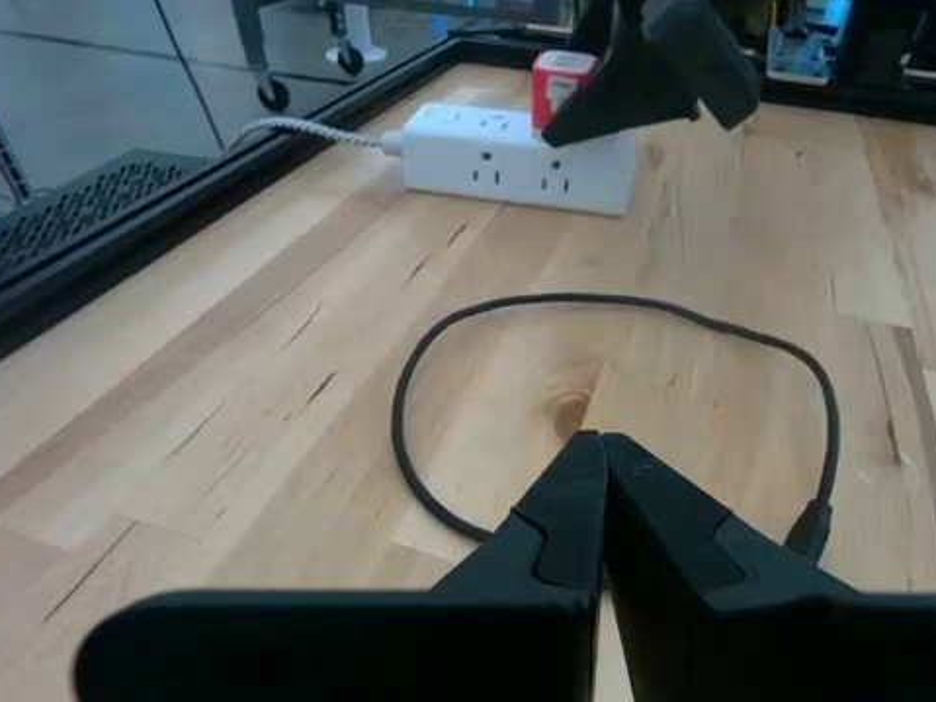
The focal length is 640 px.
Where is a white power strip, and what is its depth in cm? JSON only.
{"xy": [469, 147], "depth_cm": 36.0}
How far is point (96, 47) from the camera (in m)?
2.937
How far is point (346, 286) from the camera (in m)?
0.302
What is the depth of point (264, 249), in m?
0.325
